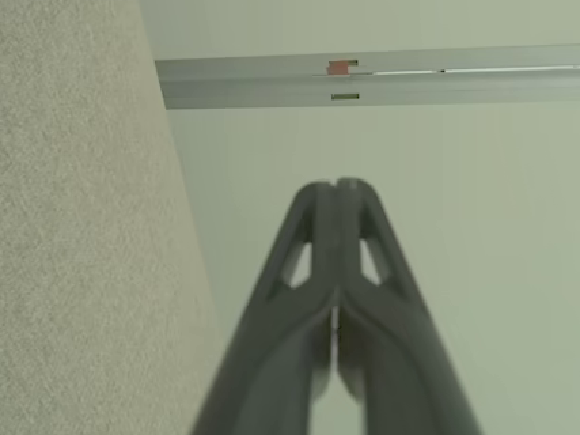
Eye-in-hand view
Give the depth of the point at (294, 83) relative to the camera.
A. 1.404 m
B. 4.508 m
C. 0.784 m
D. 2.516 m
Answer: C.
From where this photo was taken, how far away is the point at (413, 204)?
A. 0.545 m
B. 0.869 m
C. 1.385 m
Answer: B.
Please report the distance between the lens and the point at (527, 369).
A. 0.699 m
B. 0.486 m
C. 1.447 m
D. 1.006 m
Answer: D.
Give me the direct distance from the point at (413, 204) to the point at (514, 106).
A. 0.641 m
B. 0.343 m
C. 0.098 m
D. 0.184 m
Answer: D.
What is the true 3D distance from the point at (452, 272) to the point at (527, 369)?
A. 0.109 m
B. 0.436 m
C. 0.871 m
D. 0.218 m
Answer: D.
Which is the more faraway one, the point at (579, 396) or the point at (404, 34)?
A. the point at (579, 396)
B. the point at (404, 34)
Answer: A.
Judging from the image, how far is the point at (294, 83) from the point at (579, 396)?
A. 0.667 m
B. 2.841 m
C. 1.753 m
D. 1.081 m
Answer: A.
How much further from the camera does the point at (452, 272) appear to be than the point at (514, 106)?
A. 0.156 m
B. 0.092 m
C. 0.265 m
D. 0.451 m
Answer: A.
